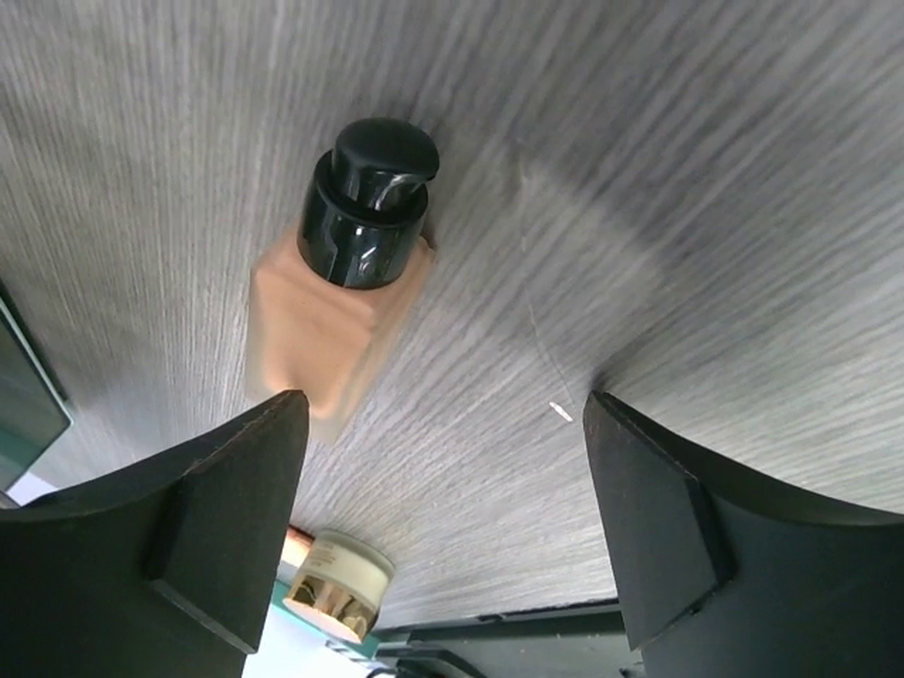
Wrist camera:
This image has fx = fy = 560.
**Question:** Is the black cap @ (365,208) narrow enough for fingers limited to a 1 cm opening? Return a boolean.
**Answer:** false

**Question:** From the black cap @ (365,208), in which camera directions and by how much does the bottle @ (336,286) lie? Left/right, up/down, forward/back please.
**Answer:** left 0.9 cm, down 1.3 cm, forward 1.5 cm

